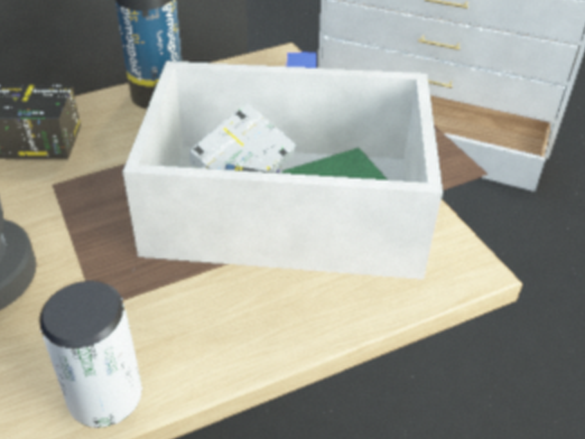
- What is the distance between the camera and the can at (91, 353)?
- Approximately 529 millimeters.
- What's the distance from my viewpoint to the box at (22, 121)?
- Approximately 814 millimeters.
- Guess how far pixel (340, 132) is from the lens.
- Approximately 844 millimeters.
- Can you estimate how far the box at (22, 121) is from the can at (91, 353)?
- Approximately 398 millimeters.
